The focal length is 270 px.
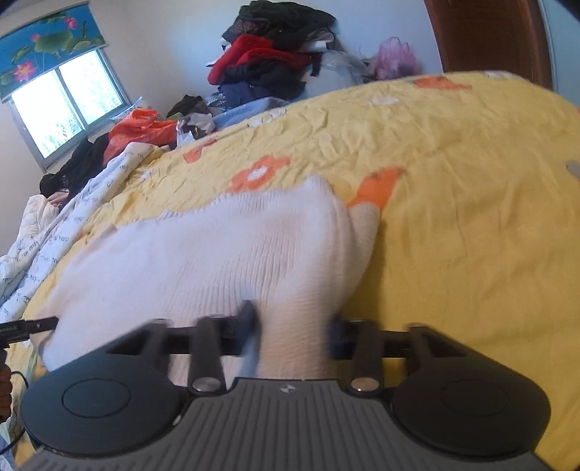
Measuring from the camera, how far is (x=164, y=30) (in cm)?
190.4

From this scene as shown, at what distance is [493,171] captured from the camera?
192 mm

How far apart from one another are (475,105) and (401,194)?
0.857 ft

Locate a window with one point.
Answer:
[69, 105]

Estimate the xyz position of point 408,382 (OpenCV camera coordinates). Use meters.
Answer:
(0.030, 0.034, 0.054)

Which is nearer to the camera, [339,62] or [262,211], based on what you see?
[262,211]

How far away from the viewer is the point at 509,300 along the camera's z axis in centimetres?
11.5

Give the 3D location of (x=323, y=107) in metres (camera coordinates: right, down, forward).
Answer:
(0.077, -0.272, 0.496)

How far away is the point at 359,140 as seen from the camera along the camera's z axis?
0.33 metres

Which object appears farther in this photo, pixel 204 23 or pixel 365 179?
pixel 204 23

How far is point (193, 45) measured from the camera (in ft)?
6.53

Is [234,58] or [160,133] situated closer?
[160,133]

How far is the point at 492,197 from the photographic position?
0.564ft

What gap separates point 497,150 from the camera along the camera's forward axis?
0.689 ft

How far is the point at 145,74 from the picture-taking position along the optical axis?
215.8 centimetres

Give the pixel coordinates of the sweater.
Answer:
(203, 261)

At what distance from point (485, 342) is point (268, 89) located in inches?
65.67

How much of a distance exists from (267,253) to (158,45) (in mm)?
3105

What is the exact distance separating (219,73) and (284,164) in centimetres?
168.2
